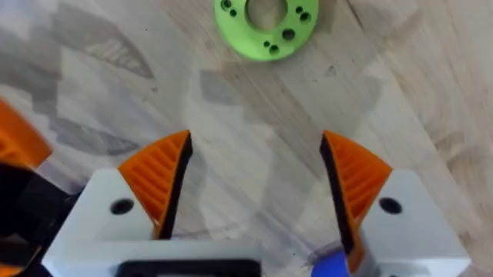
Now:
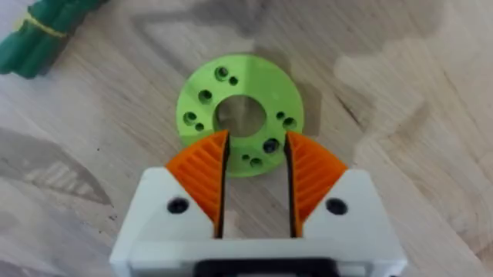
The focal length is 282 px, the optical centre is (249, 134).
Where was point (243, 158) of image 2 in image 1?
[264, 44]
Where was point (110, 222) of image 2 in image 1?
[152, 93]
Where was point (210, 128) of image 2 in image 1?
[242, 16]
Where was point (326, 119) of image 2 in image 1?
[335, 18]
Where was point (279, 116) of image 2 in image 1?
[297, 10]
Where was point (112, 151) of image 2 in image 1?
[158, 32]
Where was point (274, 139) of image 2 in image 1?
[291, 30]
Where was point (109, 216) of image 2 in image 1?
[152, 88]
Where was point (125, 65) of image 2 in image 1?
out of view
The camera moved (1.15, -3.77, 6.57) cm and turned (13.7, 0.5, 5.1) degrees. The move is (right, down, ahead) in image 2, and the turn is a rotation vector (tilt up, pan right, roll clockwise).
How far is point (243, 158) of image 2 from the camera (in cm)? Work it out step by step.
Match in image 1: (264, 44)
Lens distortion: small
Corrected for the turn = (264, 44) rotated by (-13.7, -0.5, -5.1) degrees = (256, 113)
Shift in y = 113 - 158 = -45 px
Pixels from centre = 113 - 134 = -21 px
Depth = (focal length * move down - pixels from centre * move ahead) / shift = (282 * (-3.77) - (-21) * 6.57) / (-45) = (-1063.14 - (-137.97)) / (-45) = -925.17 / (-45) = 20.6 cm
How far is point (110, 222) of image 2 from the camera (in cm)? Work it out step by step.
Match in image 1: (152, 93)
Lens distortion: small
Corrected for the turn = (152, 93) rotated by (-13.7, -0.5, -5.1) degrees = (149, 170)
Shift in y = 170 - 222 = -52 px
Pixels from centre = 170 - 134 = 36 px
Depth = (focal length * move down - pixels from centre * move ahead) / shift = (282 * (-3.77) - 36 * 6.57) / (-52) = (-1063.14 - 236.52) / (-52) = -1299.66 / (-52) = 25.0 cm
